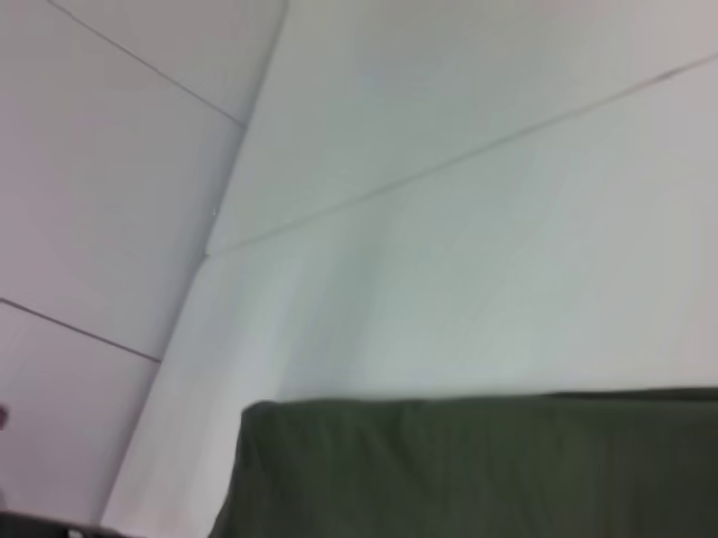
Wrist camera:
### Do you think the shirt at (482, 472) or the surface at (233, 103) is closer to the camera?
The shirt at (482, 472)

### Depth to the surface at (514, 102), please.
55.7 cm

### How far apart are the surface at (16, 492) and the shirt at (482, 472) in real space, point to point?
69.6 cm

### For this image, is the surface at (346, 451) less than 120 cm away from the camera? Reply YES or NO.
YES

